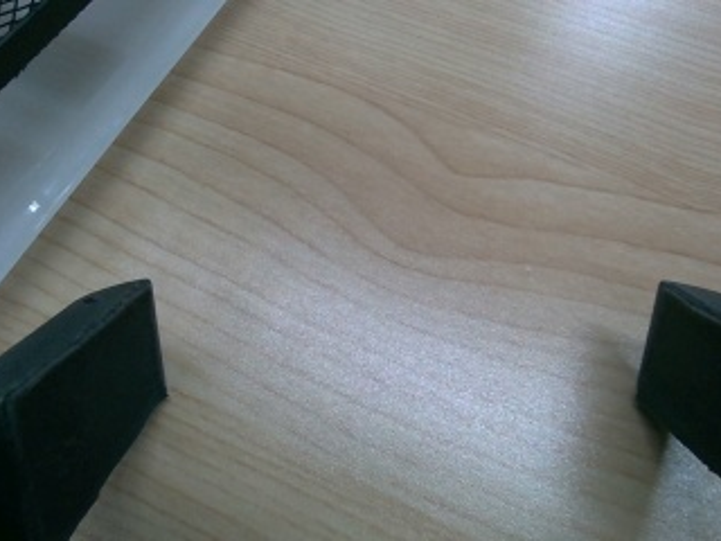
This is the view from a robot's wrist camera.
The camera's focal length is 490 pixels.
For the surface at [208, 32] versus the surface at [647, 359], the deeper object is the surface at [208, 32].
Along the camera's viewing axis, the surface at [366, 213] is 14.2 cm out.
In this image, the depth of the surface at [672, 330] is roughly 8.6 cm.
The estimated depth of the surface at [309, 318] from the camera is 13.2 cm.
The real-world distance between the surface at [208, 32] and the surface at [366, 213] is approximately 8.6 cm.
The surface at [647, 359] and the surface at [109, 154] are 15.3 cm apart.
